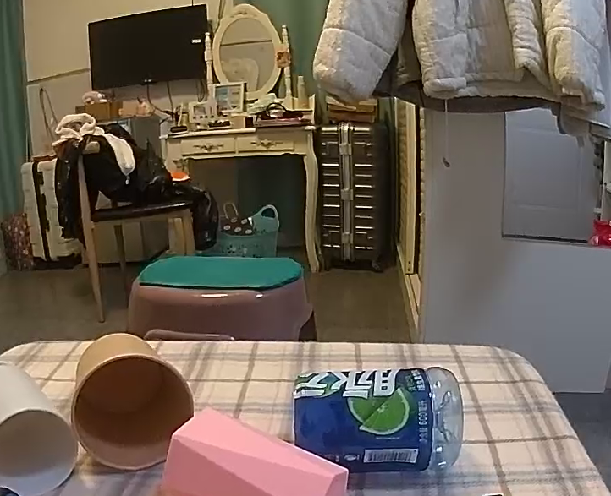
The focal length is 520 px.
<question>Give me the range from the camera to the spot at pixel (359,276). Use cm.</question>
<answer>248.9 centimeters</answer>
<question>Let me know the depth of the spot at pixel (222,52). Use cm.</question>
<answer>272.3 centimeters</answer>
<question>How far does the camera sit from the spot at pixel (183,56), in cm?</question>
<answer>278.4 centimeters</answer>
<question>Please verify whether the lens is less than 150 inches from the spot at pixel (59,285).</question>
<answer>yes</answer>
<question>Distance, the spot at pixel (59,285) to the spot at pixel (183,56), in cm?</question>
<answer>144.6 centimeters</answer>
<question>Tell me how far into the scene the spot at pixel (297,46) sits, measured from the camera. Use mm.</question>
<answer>2713 millimeters</answer>
